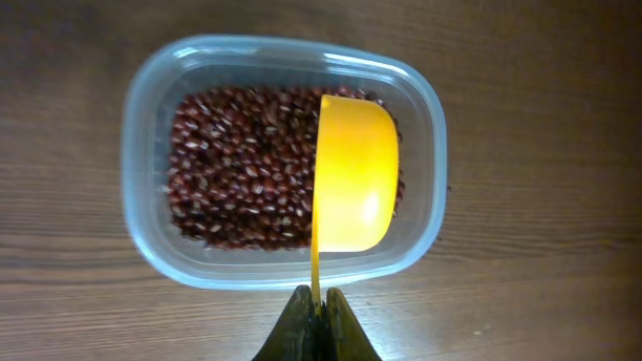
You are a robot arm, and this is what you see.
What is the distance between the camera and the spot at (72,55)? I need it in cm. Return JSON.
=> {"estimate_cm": 19.9}
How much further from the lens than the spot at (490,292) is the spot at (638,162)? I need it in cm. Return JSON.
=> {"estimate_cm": 5.5}
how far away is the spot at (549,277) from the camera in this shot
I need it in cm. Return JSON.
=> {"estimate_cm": 31.4}
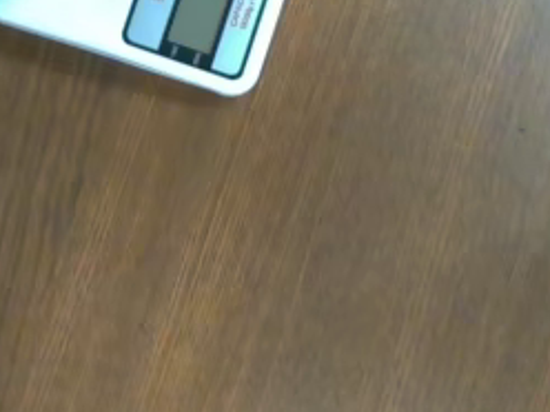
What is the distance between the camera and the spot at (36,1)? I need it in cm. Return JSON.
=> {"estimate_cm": 31.3}
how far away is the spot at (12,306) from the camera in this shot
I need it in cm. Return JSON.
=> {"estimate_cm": 32.8}
